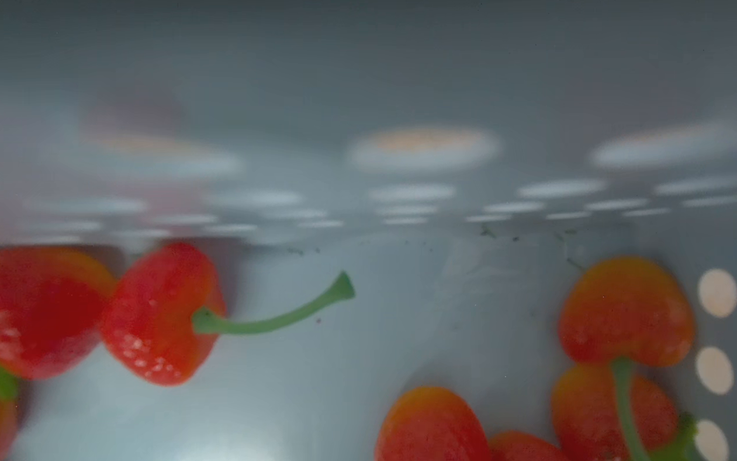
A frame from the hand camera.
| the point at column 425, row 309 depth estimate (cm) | 9.7 |
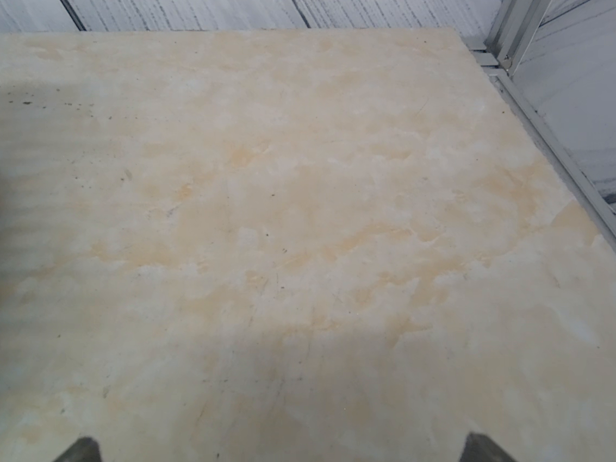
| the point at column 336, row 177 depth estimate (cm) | 23.9 |
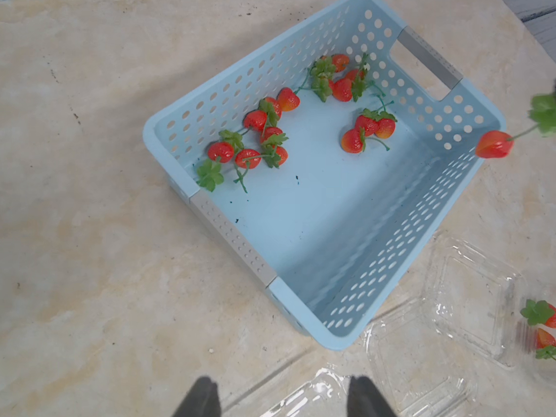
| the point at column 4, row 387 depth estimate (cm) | 23.4 |
